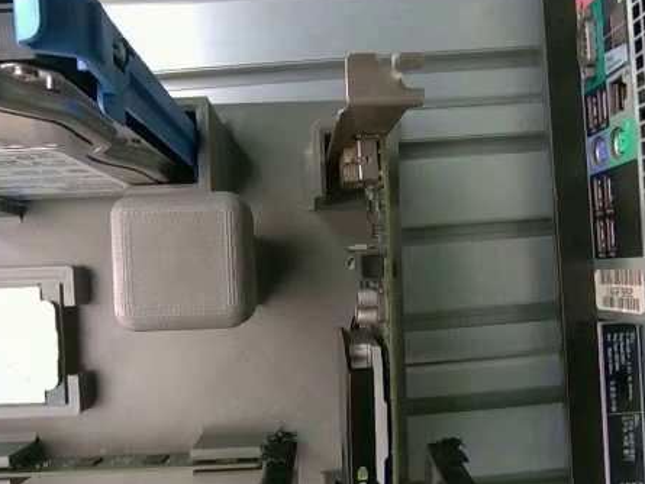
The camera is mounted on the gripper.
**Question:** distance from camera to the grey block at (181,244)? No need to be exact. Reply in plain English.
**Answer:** Roughly 12 cm from the viewpoint.

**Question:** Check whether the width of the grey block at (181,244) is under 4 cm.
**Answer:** Yes

